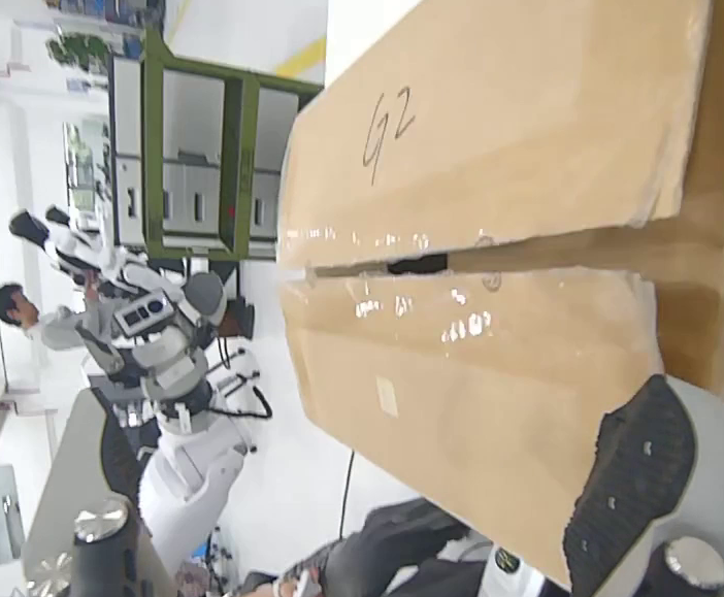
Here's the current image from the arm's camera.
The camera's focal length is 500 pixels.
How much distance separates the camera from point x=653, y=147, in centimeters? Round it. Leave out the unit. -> 13
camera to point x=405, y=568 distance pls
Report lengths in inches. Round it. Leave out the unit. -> 38
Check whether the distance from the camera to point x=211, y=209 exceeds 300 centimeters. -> No
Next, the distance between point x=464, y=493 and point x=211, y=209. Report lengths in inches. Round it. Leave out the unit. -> 76
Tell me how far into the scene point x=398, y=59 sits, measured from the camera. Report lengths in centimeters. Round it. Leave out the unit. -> 25
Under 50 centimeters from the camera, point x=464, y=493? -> Yes
